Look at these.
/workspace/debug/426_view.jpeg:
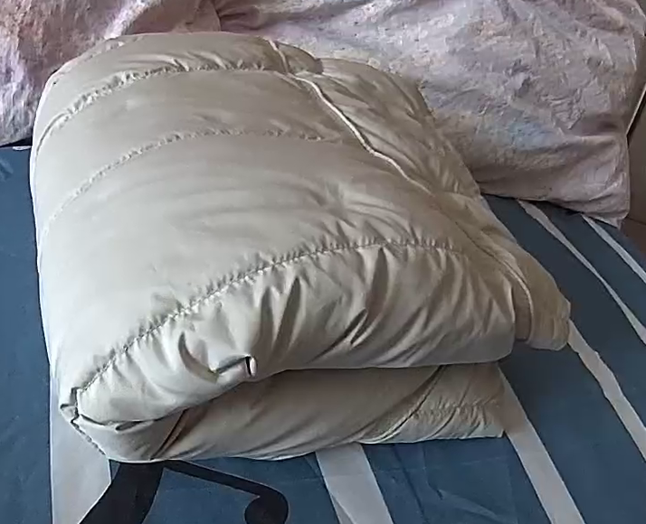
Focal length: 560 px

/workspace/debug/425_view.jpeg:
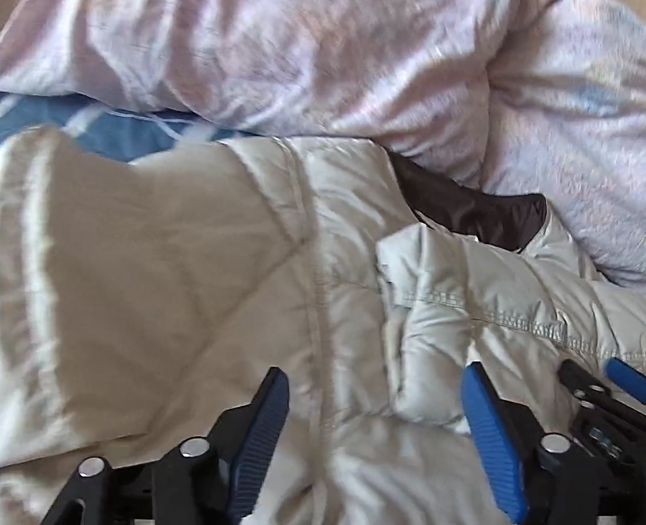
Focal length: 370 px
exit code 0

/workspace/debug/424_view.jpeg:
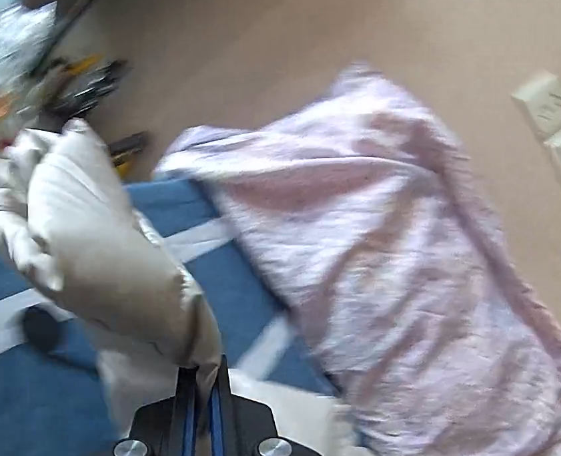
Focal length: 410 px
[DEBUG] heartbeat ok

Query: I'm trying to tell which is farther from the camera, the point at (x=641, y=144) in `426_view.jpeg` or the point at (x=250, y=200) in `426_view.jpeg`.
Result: The point at (x=641, y=144) in `426_view.jpeg`
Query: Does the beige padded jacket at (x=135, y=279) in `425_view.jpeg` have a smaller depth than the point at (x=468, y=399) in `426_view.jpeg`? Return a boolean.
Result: True
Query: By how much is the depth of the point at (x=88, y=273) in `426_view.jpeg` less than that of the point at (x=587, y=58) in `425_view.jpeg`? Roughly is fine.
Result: 0.08 m
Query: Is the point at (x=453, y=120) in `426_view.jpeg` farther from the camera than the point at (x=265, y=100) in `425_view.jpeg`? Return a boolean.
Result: True
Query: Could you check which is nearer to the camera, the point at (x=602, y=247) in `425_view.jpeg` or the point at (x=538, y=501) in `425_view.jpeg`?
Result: The point at (x=538, y=501) in `425_view.jpeg`
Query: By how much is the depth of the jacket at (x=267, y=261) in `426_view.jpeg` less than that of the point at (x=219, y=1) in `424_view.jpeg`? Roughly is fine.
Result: 0.46 m
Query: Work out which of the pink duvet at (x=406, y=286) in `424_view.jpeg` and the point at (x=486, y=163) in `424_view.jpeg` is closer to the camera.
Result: The pink duvet at (x=406, y=286) in `424_view.jpeg`
